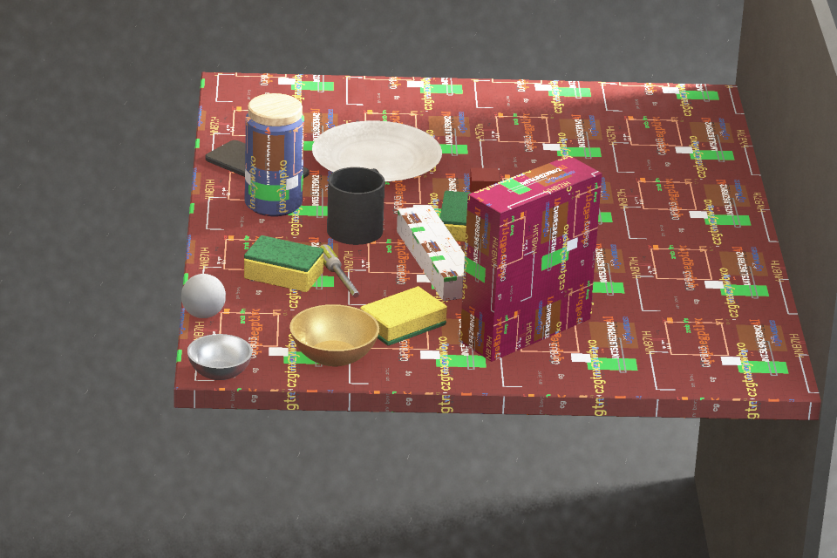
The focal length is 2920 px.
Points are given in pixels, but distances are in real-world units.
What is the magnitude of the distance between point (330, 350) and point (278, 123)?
0.426m

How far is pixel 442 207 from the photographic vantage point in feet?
12.954

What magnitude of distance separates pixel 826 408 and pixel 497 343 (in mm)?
416

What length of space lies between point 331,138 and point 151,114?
1.685 meters

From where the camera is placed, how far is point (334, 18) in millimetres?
6195

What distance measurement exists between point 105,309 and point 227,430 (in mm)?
440

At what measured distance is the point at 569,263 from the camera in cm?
369.3

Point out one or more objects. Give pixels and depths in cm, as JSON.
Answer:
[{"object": "ball", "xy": [203, 296], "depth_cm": 369.8}, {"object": "screwdriver", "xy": [336, 268], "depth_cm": 383.0}]

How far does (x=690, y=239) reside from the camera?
3963mm

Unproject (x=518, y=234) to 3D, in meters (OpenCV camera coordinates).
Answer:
(0.123, -0.054, 3.601)

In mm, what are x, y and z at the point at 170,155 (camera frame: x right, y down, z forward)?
(-478, -238, 5633)

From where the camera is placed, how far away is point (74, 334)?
5.052 metres

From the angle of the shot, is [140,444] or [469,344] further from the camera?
[140,444]

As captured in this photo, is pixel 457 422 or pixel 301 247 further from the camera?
pixel 457 422

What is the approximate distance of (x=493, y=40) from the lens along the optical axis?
6.134 metres

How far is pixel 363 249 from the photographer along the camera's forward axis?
3903 mm

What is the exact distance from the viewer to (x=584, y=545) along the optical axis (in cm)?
456.9

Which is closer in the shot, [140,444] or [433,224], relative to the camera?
[433,224]
